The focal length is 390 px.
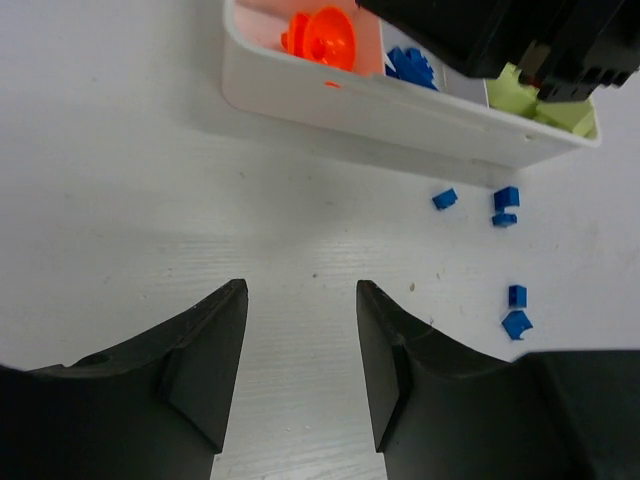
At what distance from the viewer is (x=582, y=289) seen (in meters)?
0.332

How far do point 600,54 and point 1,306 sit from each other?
0.244 metres

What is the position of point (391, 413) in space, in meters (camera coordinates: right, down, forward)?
(0.016, 0.038, 0.088)

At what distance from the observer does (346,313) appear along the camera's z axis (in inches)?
9.29

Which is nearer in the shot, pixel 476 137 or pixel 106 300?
pixel 106 300

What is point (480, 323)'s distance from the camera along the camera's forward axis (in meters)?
0.277

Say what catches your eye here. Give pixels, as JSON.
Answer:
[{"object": "green bricks", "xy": [515, 90]}]

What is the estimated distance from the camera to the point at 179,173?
216mm

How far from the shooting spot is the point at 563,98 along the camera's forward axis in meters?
0.138

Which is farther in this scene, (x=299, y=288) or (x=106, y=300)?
(x=299, y=288)

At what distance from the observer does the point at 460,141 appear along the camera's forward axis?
0.275 metres

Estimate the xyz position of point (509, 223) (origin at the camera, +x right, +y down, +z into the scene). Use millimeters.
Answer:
(146, -17, 304)

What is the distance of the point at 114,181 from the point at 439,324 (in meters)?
0.214

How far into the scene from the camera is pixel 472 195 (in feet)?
1.002

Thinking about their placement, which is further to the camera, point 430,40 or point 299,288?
point 299,288

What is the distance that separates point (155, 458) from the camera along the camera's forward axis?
71 millimetres

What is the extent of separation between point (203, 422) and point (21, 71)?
20.6 cm

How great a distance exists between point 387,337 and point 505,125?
0.213 meters
